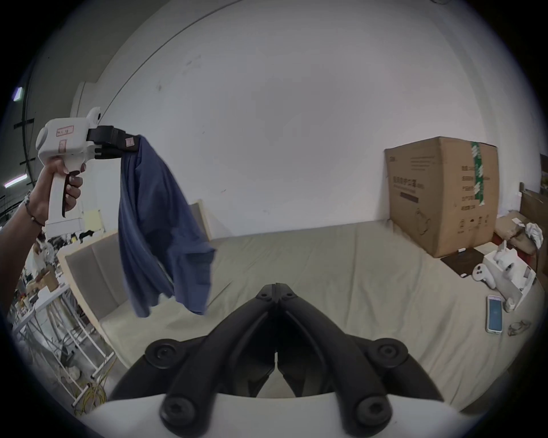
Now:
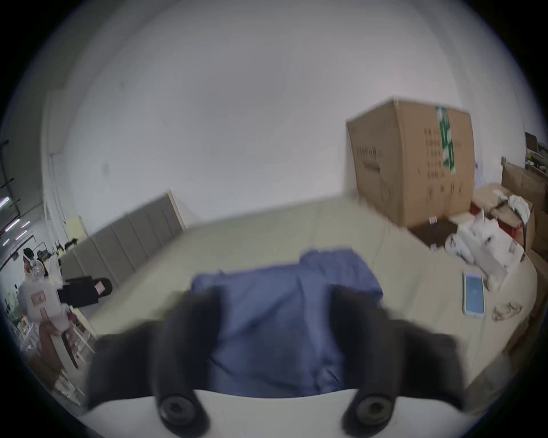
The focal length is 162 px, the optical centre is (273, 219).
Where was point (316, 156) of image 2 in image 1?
[353, 181]
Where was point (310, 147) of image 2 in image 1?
[348, 172]
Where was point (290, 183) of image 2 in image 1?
[326, 206]
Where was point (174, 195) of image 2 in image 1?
[205, 205]
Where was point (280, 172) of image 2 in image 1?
[317, 194]
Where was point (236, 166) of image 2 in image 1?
[273, 183]
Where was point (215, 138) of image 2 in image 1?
[254, 152]
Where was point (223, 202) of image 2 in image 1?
[255, 217]
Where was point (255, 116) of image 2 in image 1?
[297, 135]
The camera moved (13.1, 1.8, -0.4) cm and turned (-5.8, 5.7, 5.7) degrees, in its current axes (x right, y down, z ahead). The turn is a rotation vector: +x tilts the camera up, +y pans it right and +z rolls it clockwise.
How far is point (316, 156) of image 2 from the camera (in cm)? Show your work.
In image 1: (353, 181)
Lens distortion: too large to triangulate
Estimated depth ~ 104.2 cm
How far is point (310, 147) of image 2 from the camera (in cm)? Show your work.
In image 1: (348, 172)
Lens distortion: too large to triangulate
Estimated depth ~ 102.4 cm
